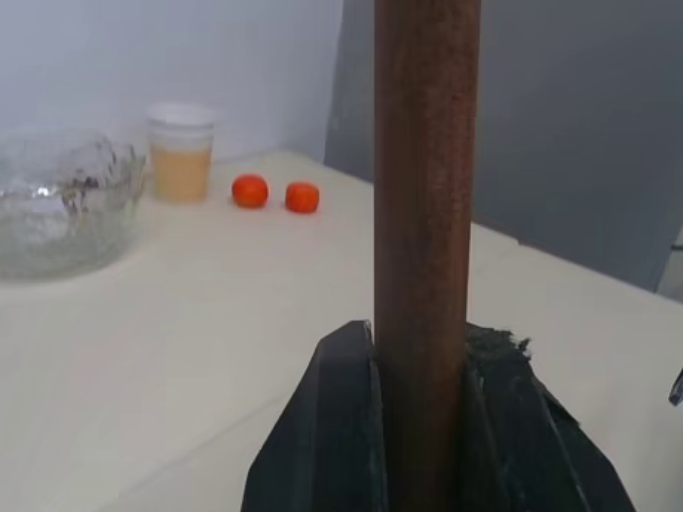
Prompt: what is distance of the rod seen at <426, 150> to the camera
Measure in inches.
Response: 2.8 inches.

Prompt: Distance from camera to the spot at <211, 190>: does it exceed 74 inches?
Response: Nope.

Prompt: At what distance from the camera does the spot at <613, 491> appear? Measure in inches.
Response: 2.4 inches.

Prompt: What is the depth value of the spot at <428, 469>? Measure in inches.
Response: 3.1 inches.

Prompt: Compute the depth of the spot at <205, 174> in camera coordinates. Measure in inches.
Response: 27.7 inches.

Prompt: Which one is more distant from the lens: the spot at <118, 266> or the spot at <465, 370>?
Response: The spot at <118, 266>.

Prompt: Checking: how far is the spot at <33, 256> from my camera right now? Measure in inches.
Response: 19.2 inches.

